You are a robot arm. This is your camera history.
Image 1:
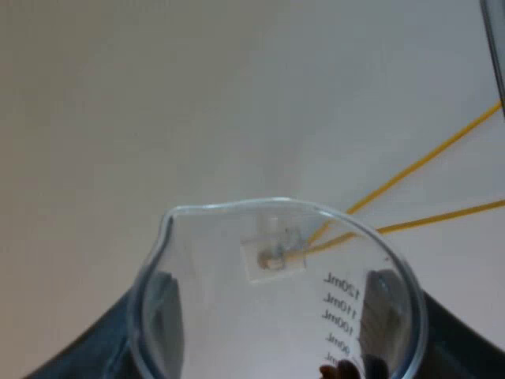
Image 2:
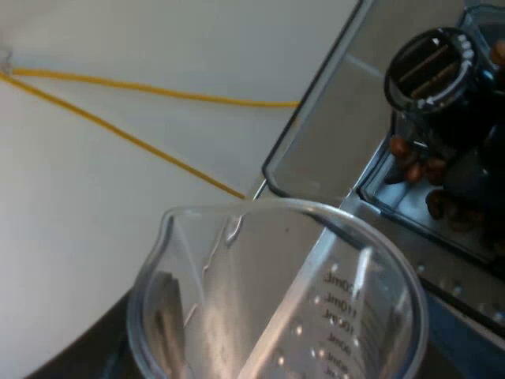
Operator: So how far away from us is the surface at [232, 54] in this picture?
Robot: It's roughly 92.6 centimetres from the lens.
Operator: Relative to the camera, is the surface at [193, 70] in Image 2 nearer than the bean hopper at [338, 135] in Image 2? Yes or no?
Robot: no
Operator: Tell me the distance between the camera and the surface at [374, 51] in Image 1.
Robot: Looks like 80.1 centimetres.
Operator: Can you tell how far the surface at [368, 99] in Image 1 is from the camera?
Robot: 80.9 centimetres or so.
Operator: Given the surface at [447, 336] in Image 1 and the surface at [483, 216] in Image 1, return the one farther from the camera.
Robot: The surface at [483, 216] in Image 1 is further away.
